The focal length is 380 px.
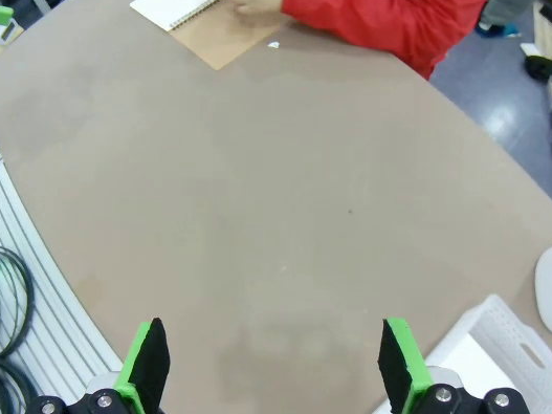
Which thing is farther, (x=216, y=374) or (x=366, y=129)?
(x=366, y=129)

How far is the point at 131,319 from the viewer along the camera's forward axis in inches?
17.45

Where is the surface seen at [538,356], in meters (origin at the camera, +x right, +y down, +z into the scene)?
(0.309, 0.173, 0.345)

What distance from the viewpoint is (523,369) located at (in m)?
0.375

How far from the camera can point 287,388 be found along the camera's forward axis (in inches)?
16.19

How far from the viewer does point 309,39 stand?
584mm

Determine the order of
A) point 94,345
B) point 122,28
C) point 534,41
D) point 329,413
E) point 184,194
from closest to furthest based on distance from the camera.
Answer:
1. point 329,413
2. point 184,194
3. point 94,345
4. point 122,28
5. point 534,41

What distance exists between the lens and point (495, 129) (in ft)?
5.040

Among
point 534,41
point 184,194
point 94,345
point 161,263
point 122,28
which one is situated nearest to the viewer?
point 161,263

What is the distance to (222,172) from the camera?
507mm

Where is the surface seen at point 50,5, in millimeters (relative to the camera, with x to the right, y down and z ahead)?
(-1412, -1277, 1855)

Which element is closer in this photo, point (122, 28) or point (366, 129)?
point (366, 129)

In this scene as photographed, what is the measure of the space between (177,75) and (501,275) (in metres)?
0.562

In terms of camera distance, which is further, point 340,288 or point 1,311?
point 1,311

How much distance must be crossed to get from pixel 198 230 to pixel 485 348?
15.83 inches

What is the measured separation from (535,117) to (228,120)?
1.748 metres

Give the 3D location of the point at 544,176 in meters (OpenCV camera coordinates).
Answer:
(1.246, -0.154, 1.458)

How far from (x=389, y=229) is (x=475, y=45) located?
5.850 feet

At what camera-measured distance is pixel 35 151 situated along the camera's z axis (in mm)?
533

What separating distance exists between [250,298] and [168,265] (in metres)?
0.114

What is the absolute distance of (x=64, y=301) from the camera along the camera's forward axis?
0.590 meters

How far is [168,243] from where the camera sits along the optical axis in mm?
475

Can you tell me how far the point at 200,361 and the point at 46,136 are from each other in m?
0.433
